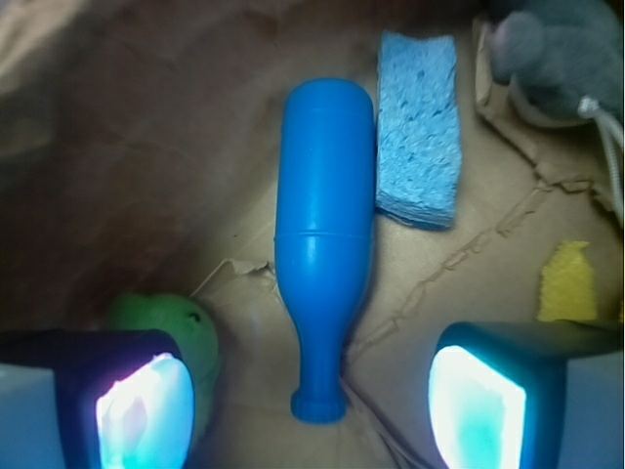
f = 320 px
I need to know: is the point at (x=151, y=277) nearer the camera than the bottle seen at (x=322, y=244) is?
no
depth from camera for the point at (x=361, y=27)
Use cm.
The camera is 12.3 centimeters from the point at (x=361, y=27).
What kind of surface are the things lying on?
Creased brown paper or cardboard
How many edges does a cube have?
A cube has twelve edges.
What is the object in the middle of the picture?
It is a smooth blue object shaped like a bottle, with its narrow neck pointing down.
Please tell me the depth of the point at (x=511, y=295) as seen from the camera. Use cm.
The depth is 10.7 centimeters.
What's the depth of the point at (x=569, y=201) in this frame in cm?
Around 10.7 centimeters.
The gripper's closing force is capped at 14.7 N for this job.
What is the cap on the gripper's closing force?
14.7 N
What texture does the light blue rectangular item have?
Porous, with small holes
